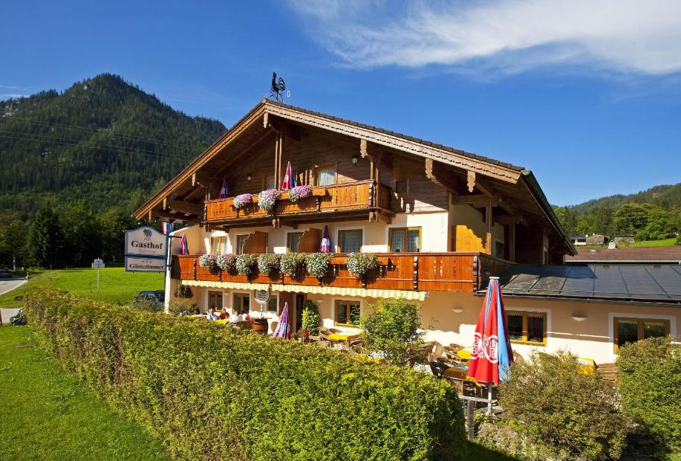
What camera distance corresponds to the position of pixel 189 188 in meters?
22.2

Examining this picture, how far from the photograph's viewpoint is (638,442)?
7.21 m

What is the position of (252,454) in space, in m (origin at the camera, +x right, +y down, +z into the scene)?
(-1.03, 2.63, 4.74)

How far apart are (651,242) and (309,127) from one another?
85.6m

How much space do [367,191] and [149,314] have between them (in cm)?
826

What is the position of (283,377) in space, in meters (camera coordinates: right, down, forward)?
(-0.65, 1.68, 4.64)

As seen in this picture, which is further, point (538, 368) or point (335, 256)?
point (335, 256)

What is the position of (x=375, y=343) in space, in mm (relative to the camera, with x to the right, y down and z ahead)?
(876, 2812, 10067)

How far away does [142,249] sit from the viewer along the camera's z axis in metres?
18.6

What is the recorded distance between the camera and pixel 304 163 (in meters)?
18.3

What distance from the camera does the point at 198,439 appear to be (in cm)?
575

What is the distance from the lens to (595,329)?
1172 cm

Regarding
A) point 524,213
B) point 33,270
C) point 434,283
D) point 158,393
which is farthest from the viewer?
point 33,270

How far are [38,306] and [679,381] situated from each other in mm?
19409

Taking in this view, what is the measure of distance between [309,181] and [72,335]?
411 inches

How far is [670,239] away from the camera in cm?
7599

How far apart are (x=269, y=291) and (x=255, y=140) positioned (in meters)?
7.31

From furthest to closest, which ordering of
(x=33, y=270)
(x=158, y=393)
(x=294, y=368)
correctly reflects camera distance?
(x=33, y=270) > (x=158, y=393) > (x=294, y=368)

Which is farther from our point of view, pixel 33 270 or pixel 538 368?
pixel 33 270

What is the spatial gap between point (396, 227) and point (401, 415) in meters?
12.1

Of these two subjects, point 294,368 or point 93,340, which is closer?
point 294,368

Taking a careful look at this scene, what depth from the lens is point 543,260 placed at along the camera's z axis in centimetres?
2129

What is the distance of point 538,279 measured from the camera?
43.3 ft
